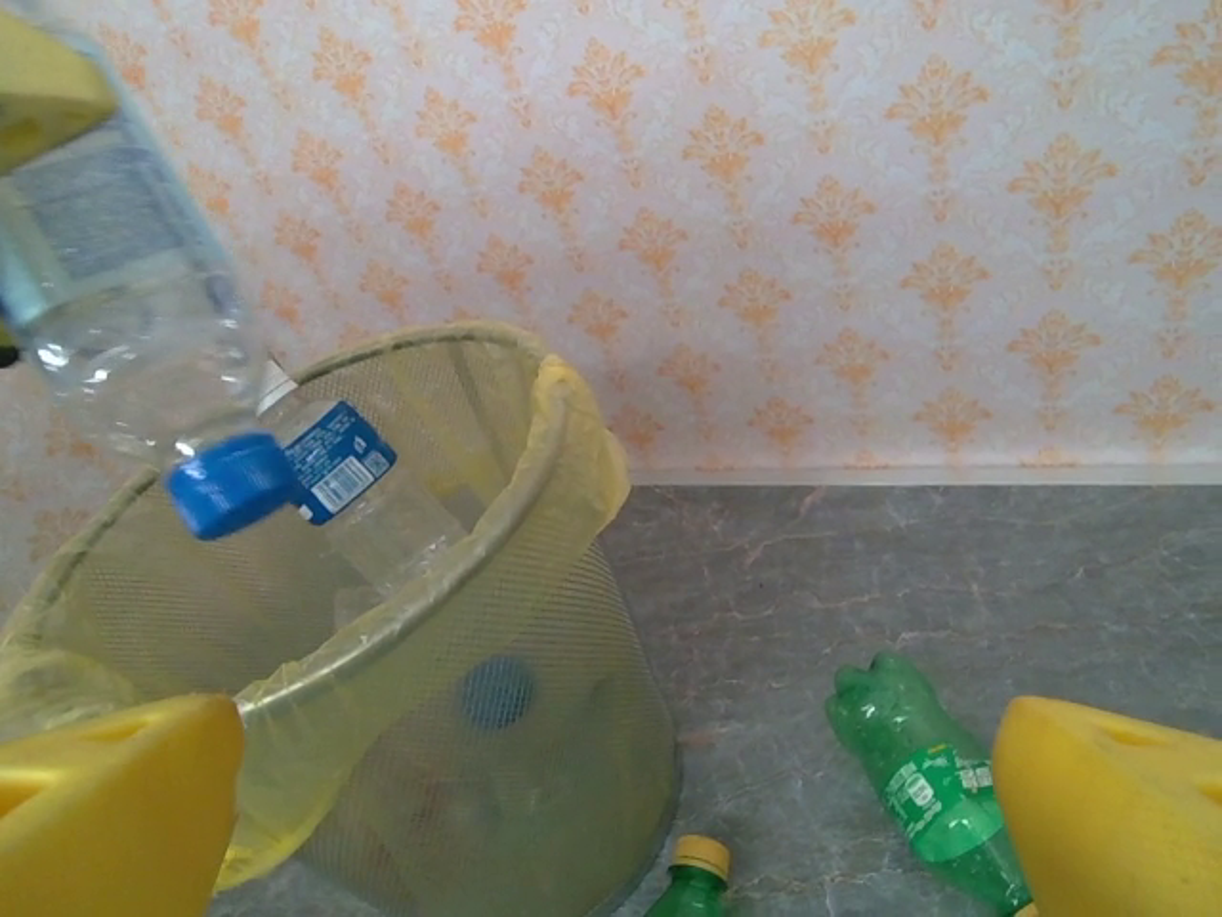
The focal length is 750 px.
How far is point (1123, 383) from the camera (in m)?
0.545
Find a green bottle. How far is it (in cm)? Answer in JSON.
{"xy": [927, 765], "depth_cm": 39.6}
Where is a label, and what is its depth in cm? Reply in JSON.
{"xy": [340, 457], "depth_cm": 40.8}
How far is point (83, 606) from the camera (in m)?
0.345
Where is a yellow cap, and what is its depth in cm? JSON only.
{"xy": [697, 851], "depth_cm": 39.7}
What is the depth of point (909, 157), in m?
0.495
